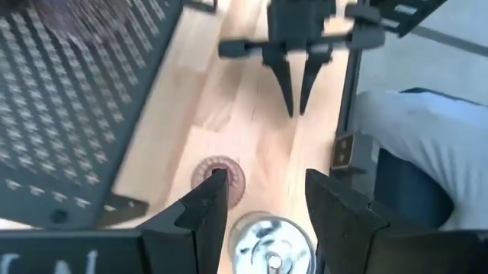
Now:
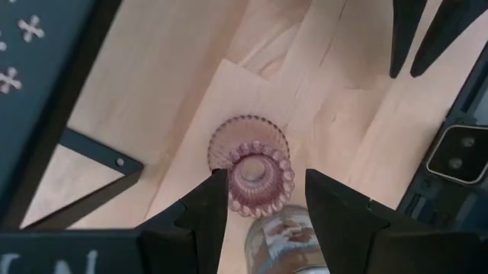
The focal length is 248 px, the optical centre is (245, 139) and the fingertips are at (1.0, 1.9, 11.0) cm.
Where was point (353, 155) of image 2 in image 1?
[285, 171]
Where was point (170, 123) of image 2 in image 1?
[163, 173]
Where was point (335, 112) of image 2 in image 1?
[268, 146]
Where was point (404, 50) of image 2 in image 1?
[290, 100]
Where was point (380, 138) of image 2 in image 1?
[299, 156]
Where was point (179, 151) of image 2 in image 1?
[171, 192]
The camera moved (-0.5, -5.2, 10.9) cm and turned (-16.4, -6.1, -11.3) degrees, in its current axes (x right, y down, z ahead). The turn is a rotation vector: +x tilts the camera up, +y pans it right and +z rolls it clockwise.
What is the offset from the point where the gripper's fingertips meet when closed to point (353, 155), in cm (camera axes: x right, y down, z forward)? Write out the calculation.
Same point in image 1: (285, 171)
Lens distortion: small
Without the rotation = (285, 171) rotated by (16.4, 6.1, 11.3) degrees = (312, 110)
Disparity in y = 110 - 155 = -45 px
Pixels from centre = 110 - 139 = -29 px
Depth = (focal length × move down - pixels from centre × move ahead) / disparity = (248 × (-5.2) - (-29) × 10.9) / (-45) = (-1289.6 - (-316.1)) / (-45) = -973.5 / (-45) = 21.6 cm
Right of the camera = (x - centre x) × depth / focal length = (353 - 245) × 21.6 / 248 = 9.4 cm
Down from the camera = (y - centre y) × depth / focal length = (155 - 139) × 21.6 / 248 = 1.4 cm
From the fingertips = (right, down, depth) - fingertips = (9.4, 1.4, 21.6) - (1.0, 1.9, 11.0) = (8.4, -0.5, 10.6) cm
Is that point where the fingertips would close? no
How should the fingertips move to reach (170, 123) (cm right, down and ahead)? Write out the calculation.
Same point in image 1: (163, 173)
Lens distortion: small
Without the rotation = (163, 173) rotated by (16.4, 6.1, 11.3) degrees = (193, 88)
Disparity in y = 88 - 123 = -35 px
Pixels from centre = 88 - 139 = -51 px
Depth = (focal length × move down - pixels from centre × move ahead) / disparity = (248 × (-5.2) - (-51) × 10.9) / (-35) = (-1289.6 - (-555.9)) / (-35) = -733.7 / (-35) = 21.0 cm
Right of the camera = (x - centre x) × depth / focal length = (170 - 245) × 21.0 / 248 = -6.4 cm
Down from the camera = (y - centre y) × depth / focal length = (123 - 139) × 21.0 / 248 = -1.4 cm
From the fingertips = (right, down, depth) - fingertips = (-6.4, -1.4, 21.0) - (1.0, 1.9, 11.0) = (-7.4, -3.3, 10.0) cm
Is that point where the fingertips would close? no
